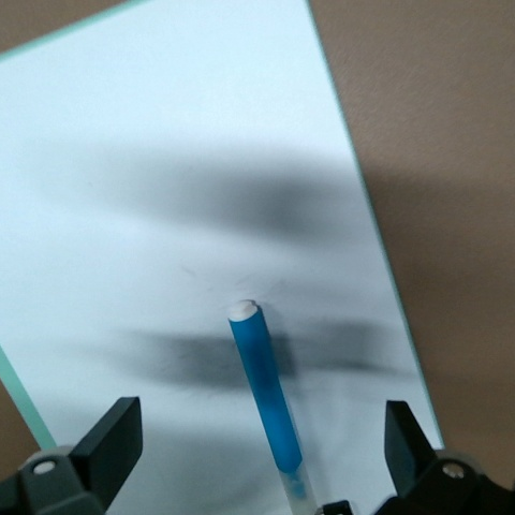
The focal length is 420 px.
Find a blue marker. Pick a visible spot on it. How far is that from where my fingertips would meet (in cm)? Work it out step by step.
Where the fingertips would meet: pixel (267, 410), depth ≈ 16.4 cm
Blue marker: pixel (247, 324), depth ≈ 20.6 cm
Forward = object depth − fingertip depth = 20.6 − 16.4 = 4.2 cm
Right of the fingertips ≈ -1.3 cm
Down from the fingertips ≈ -2.7 cm
Total distance = √(forward² + right² + down²) = √(4.2² + (-1.3)² + (-2.7)²) = 5.2 cm
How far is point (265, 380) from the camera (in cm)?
21.4
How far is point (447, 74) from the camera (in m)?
0.191
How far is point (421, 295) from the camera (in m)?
0.217
